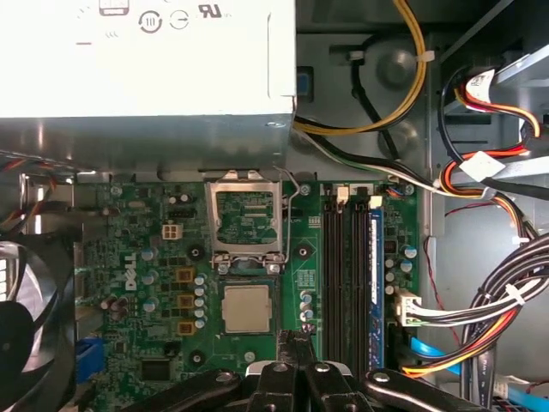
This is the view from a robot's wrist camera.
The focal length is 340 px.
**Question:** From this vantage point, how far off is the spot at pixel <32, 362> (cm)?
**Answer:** 17.0 centimetres

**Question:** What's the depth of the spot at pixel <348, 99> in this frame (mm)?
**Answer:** 246 millimetres

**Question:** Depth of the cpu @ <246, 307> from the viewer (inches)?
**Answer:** 9.1 inches

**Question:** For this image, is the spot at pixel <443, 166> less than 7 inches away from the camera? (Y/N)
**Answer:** N

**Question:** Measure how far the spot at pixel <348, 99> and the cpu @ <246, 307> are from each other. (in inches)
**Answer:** 6.5 inches

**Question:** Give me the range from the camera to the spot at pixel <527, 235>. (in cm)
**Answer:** 19.2 centimetres

